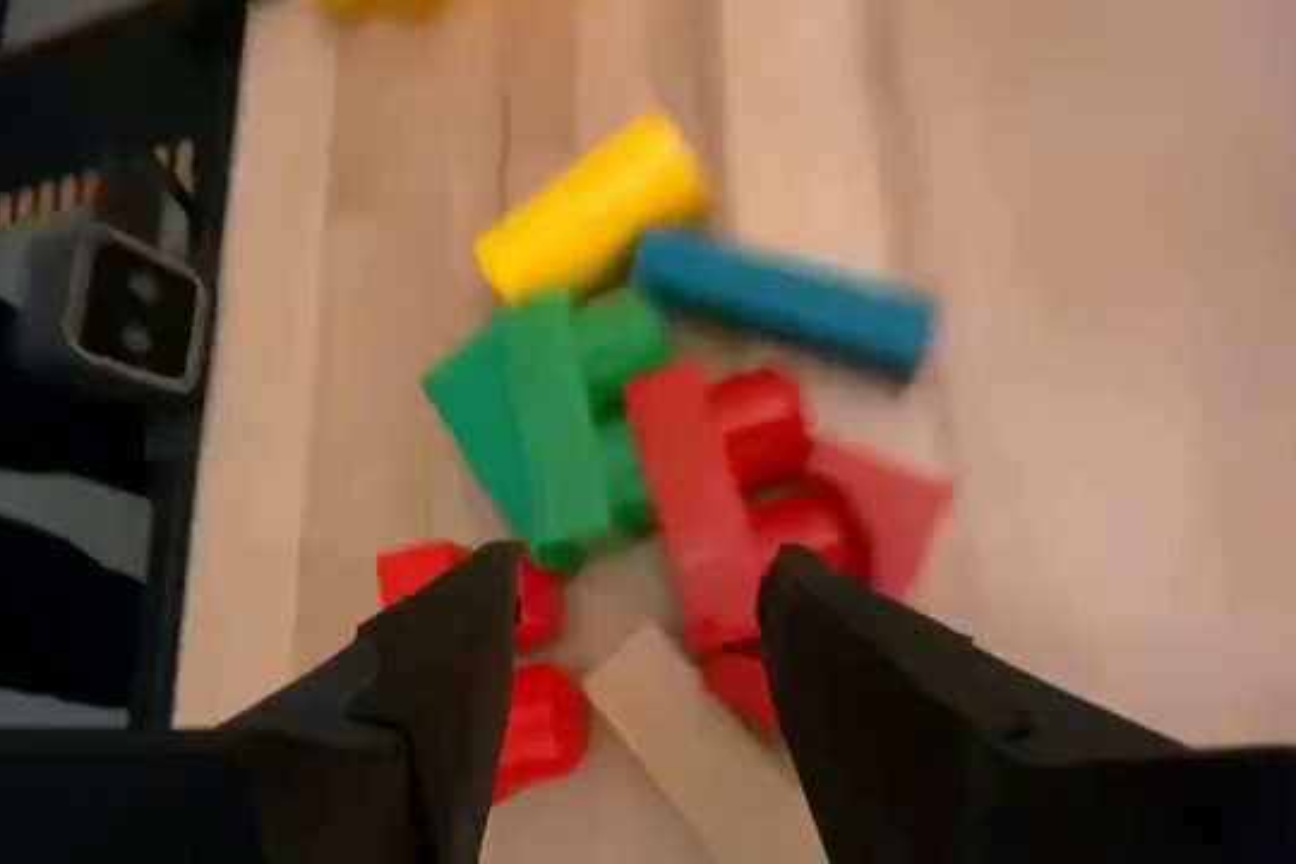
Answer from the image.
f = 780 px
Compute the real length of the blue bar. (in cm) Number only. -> 7.1
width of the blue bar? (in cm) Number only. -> 2.0
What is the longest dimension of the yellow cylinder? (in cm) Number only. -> 6.1
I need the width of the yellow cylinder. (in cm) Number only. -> 2.9
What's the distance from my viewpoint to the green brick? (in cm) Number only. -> 18.3
